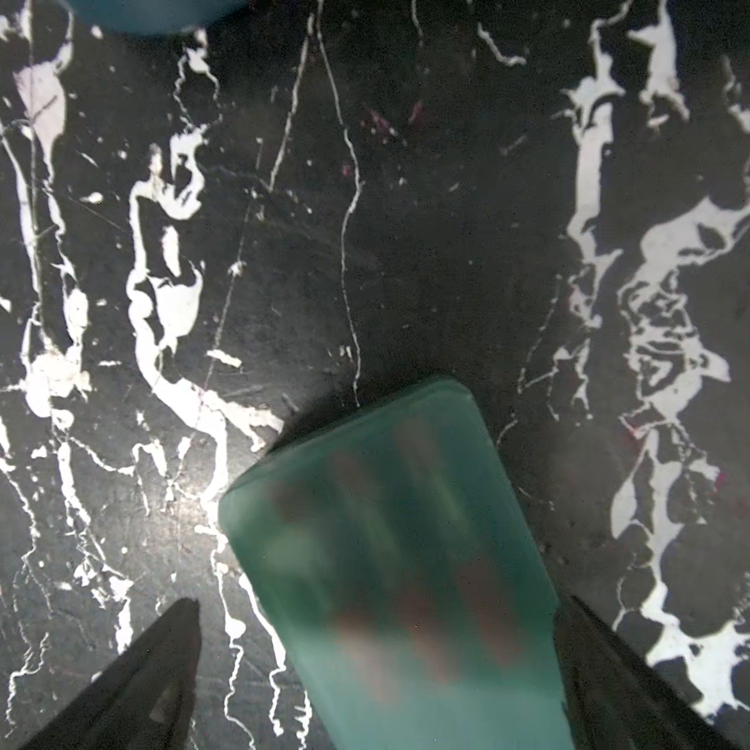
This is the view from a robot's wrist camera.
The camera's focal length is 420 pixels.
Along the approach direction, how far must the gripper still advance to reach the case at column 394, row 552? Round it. 1 centimetre
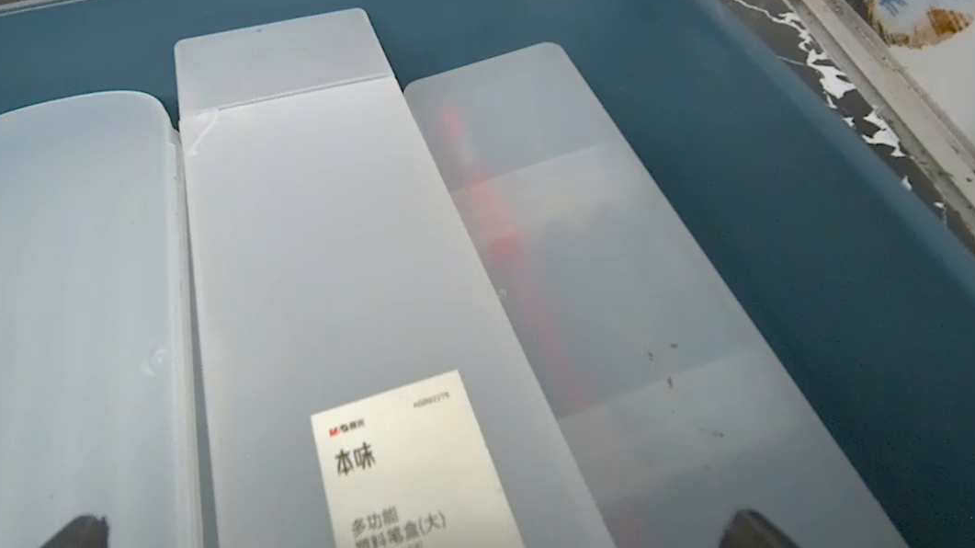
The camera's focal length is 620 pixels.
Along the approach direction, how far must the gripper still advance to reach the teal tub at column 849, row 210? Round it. 7 centimetres
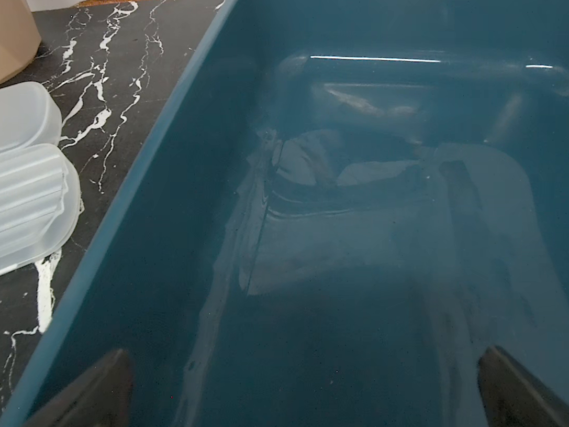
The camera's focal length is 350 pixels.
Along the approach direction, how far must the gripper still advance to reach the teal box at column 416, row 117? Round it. 16 centimetres
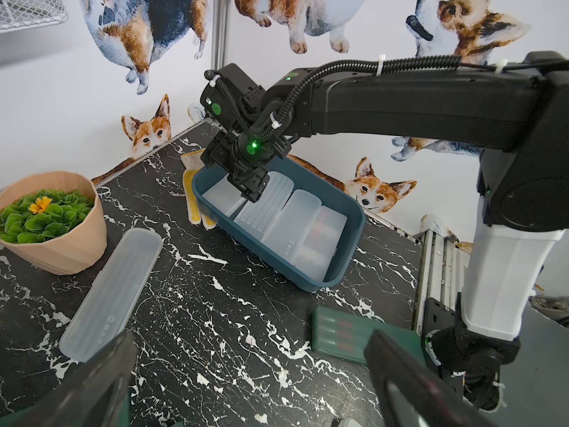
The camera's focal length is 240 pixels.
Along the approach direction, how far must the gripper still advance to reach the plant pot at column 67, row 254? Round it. 23 centimetres
